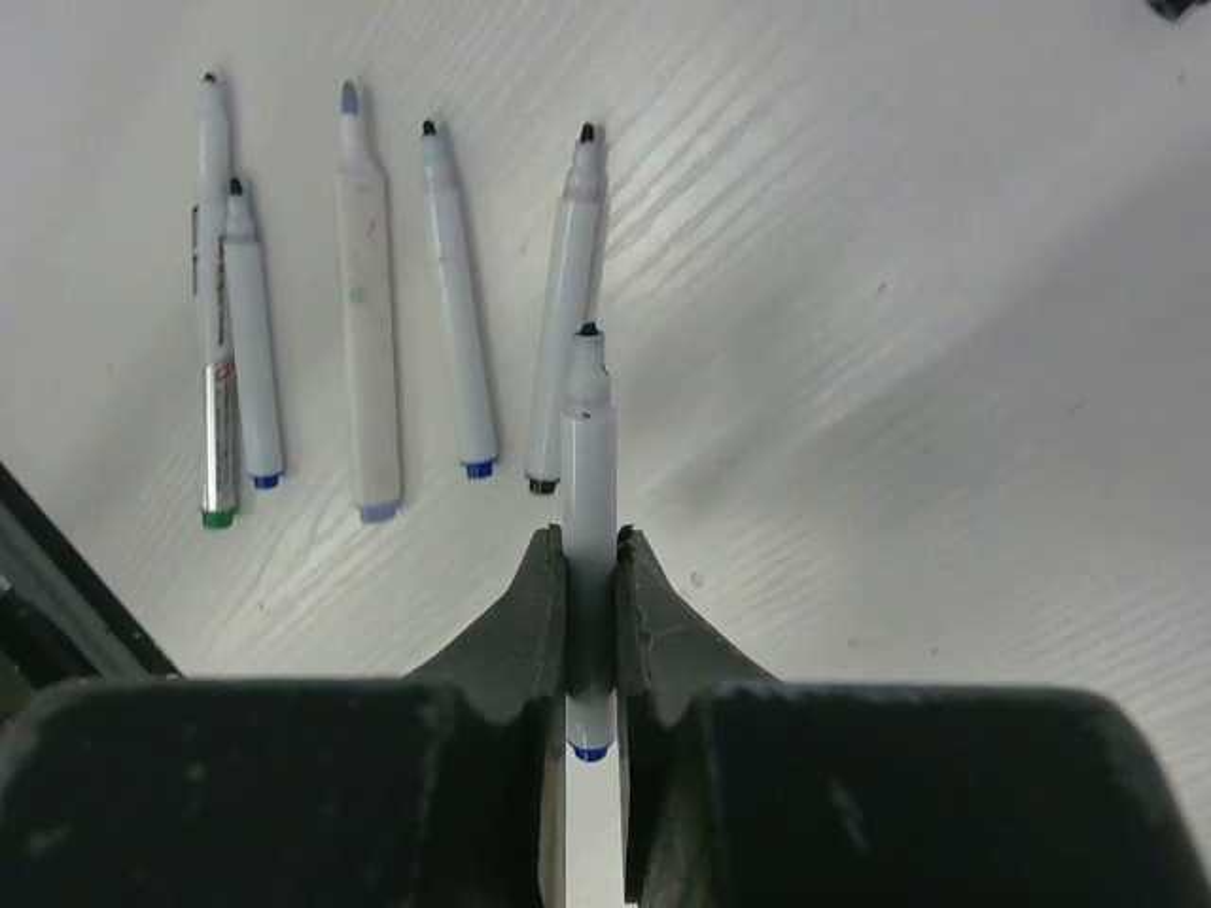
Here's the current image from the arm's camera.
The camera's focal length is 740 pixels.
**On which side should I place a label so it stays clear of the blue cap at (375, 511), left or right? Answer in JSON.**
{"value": "right"}

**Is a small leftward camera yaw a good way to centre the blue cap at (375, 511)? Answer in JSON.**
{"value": "yes"}

